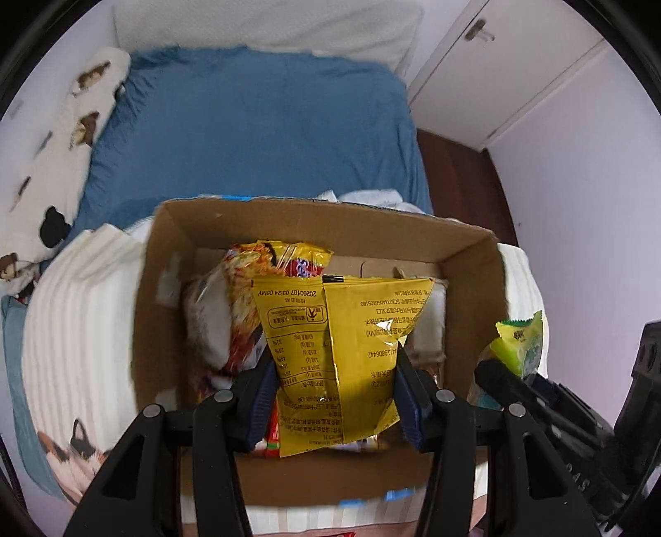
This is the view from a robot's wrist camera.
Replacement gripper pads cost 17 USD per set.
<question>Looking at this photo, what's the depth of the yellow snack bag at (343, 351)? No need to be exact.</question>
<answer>10cm</answer>
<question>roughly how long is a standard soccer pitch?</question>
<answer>about 105 metres</answer>
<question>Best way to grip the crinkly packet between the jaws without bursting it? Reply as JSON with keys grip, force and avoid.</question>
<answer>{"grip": "pinch both sides evenly", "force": "light", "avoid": "squeezing hard or snagging the film on the jaw edges"}</answer>
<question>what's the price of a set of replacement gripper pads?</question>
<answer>A set costs 17 USD.</answer>
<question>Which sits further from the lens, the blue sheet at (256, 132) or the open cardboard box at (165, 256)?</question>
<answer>the blue sheet</answer>
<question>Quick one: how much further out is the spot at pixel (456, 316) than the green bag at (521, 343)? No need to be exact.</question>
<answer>18cm</answer>
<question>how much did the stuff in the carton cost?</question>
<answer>Can't tell, the photo doesn't show what any of it cost.</answer>
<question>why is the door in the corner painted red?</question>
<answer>It isn't red, the door is white.</answer>
